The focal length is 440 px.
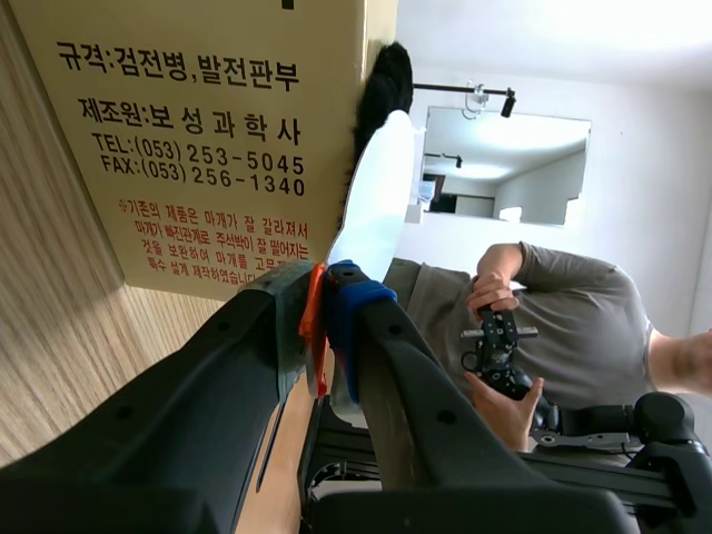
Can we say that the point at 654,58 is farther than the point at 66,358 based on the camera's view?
Yes

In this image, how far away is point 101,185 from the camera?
0.156 meters

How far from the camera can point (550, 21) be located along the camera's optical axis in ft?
6.068

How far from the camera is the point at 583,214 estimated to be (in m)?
2.435

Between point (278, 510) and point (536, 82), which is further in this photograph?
point (536, 82)

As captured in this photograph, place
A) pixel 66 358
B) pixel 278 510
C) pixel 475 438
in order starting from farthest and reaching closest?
pixel 278 510 > pixel 66 358 > pixel 475 438

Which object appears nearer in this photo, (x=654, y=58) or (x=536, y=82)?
(x=654, y=58)

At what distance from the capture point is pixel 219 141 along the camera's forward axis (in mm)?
136

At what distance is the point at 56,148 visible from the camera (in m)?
0.145

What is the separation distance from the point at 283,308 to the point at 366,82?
70 millimetres

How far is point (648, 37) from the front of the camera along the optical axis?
6.087 ft

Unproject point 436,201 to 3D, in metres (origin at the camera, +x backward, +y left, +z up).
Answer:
(-2.888, -0.491, 0.416)

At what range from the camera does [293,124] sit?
0.127m

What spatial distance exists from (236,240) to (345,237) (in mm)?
48

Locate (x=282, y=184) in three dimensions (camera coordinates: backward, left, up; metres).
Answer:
(-0.141, 0.026, 0.026)

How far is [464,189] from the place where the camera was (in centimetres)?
288.4

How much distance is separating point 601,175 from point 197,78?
270.0 cm

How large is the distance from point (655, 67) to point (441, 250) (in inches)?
55.37

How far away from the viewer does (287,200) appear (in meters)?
0.145

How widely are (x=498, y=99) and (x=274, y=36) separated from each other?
198.6 cm

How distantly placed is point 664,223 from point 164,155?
282.6 cm

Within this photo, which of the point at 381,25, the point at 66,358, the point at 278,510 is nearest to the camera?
the point at 381,25

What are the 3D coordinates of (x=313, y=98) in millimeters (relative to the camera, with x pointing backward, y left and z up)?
(-121, 14, 47)
